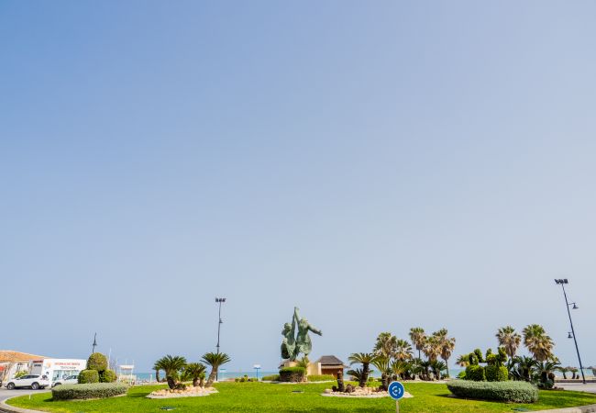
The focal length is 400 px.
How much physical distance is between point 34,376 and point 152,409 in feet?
118

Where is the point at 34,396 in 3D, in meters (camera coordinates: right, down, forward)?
(-21.49, 15.44, 32.78)

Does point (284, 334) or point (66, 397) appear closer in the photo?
point (66, 397)

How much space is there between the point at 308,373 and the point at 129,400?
2419cm

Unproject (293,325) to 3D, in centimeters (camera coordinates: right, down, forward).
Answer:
(-52, 1490, 5047)

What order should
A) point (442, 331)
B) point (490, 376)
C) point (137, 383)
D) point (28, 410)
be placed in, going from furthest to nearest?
point (442, 331) > point (137, 383) > point (490, 376) > point (28, 410)

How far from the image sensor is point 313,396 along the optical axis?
27.6 meters

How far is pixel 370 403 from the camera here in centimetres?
2361

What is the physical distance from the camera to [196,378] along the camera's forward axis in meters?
32.8

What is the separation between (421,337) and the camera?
2908 inches

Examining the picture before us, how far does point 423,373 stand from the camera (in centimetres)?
5903

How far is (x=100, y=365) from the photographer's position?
1300 inches

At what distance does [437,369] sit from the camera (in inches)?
2336

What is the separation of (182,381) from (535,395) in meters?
24.9

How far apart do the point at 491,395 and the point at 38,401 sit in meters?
30.2

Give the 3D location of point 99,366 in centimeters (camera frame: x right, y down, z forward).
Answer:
(-1623, 1308, 3288)

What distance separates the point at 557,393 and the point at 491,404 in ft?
46.1

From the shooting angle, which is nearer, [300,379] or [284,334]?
[300,379]

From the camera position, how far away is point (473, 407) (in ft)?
72.2

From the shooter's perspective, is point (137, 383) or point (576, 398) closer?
point (576, 398)

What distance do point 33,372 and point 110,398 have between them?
36.7 metres

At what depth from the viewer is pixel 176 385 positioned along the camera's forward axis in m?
30.5

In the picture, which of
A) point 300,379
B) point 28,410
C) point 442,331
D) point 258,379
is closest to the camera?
point 28,410
